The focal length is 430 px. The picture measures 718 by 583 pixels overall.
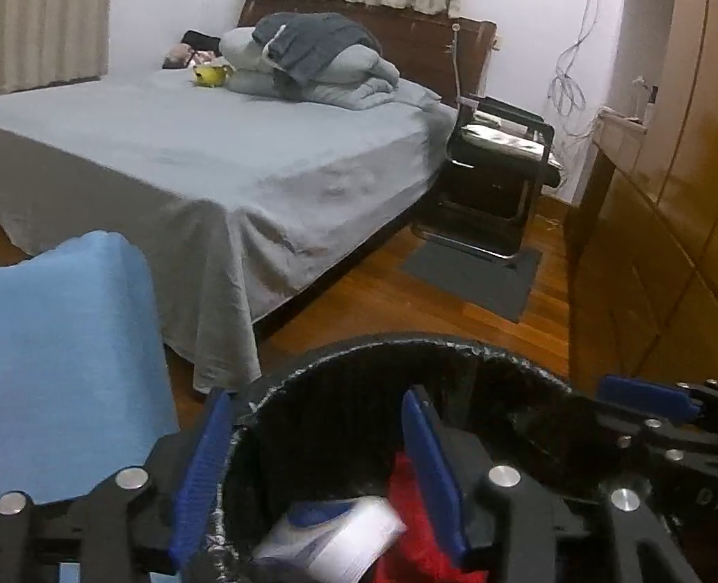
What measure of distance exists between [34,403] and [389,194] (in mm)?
1334

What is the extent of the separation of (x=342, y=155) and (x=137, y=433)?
969 millimetres

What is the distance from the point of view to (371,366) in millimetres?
330

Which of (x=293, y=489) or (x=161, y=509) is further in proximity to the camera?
(x=293, y=489)

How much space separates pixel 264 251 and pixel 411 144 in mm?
937

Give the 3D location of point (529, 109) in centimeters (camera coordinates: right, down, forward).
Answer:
(99.7, -102.6, 213.7)

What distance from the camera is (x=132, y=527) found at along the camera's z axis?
0.059 m

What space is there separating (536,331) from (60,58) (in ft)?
9.283

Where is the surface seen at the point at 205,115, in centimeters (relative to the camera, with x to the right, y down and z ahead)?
(-47.4, -55.8, 119.2)

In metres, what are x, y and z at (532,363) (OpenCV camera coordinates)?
(0.152, 0.062, 0.346)

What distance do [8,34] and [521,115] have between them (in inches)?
103.06

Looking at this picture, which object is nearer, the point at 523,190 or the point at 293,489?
the point at 293,489

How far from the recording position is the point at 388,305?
1.319 metres

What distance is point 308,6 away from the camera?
231.2 centimetres

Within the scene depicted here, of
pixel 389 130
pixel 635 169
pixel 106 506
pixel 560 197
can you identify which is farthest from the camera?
pixel 560 197

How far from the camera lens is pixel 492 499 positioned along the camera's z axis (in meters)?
0.072

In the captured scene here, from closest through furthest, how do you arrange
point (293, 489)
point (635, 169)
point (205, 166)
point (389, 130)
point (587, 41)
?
point (293, 489), point (205, 166), point (635, 169), point (389, 130), point (587, 41)

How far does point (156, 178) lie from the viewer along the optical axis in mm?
753

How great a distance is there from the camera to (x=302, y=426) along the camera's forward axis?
299mm

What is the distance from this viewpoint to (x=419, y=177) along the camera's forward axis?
1.700 m

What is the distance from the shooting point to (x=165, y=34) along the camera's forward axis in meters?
2.440

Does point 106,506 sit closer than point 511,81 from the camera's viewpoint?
Yes

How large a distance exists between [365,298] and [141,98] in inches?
45.02
